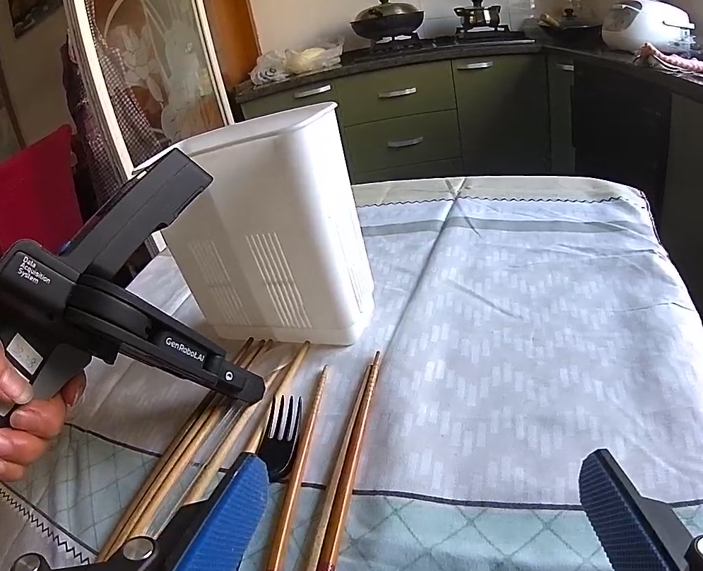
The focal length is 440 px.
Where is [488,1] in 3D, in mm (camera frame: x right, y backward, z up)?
(622, -1817, 1496)

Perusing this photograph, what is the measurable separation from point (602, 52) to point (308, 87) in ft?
3.645

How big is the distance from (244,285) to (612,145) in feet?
4.189

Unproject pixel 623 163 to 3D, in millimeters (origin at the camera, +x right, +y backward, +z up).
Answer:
(783, -1078, 393)

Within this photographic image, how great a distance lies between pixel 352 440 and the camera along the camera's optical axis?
9.21 inches

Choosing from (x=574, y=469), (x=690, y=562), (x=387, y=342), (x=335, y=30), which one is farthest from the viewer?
(x=335, y=30)

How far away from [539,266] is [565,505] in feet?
0.688

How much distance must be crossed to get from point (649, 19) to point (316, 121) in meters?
1.461

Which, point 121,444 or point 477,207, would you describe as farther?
point 477,207

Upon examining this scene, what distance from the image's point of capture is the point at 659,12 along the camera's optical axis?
96.9cm

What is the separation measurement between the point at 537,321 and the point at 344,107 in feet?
5.315

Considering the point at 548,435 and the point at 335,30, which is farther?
the point at 335,30

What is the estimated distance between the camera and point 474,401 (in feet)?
0.787

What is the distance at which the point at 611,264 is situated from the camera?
309mm

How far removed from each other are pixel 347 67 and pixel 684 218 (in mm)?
1315

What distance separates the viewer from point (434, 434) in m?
0.227

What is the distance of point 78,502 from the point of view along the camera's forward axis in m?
0.243

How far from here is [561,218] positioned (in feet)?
1.277

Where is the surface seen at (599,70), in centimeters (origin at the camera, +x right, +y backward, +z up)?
(72.4, -107.3, 70.3)

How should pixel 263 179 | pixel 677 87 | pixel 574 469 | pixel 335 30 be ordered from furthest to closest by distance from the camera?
pixel 335 30, pixel 677 87, pixel 263 179, pixel 574 469

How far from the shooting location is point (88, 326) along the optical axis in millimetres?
162

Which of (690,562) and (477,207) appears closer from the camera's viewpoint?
(690,562)

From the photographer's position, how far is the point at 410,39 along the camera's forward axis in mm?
1717
